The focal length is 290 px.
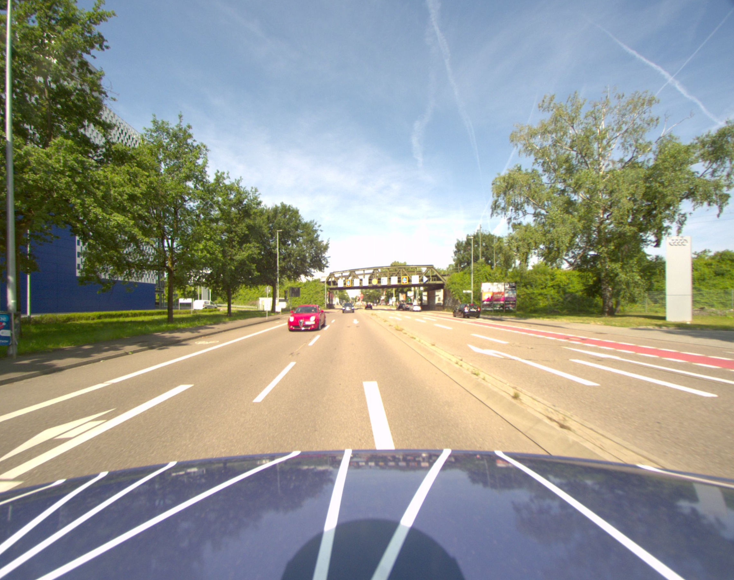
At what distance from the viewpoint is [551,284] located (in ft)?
132

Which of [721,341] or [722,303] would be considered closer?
[721,341]

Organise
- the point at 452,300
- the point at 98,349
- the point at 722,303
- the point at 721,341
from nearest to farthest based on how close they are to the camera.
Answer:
the point at 98,349, the point at 721,341, the point at 722,303, the point at 452,300

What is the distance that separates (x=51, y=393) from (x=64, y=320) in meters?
20.7

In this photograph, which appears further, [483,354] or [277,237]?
[277,237]

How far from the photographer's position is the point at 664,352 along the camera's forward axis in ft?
35.7

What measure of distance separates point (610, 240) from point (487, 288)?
15559 mm

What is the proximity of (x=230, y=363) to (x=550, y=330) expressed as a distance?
18.3 metres

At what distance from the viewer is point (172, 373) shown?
6.92m

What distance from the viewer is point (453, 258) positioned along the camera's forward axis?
231ft

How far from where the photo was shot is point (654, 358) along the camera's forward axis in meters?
9.36

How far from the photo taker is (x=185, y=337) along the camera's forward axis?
13437mm

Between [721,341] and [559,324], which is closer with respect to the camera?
[721,341]

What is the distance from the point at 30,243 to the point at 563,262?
3272cm

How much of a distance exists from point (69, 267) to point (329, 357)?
43.5m

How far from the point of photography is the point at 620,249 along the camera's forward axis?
25.5 m

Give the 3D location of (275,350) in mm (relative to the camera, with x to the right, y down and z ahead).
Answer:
(-3287, 2145, 10093)

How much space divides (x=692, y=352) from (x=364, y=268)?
175 feet

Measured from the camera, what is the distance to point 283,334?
15210mm

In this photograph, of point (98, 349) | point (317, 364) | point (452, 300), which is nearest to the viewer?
point (317, 364)

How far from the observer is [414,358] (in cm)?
835

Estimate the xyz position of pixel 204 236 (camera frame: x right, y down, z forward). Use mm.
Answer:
(-11327, -3716, 19763)

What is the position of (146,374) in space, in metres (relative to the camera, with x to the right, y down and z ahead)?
(-5.50, 2.09, 6.85)
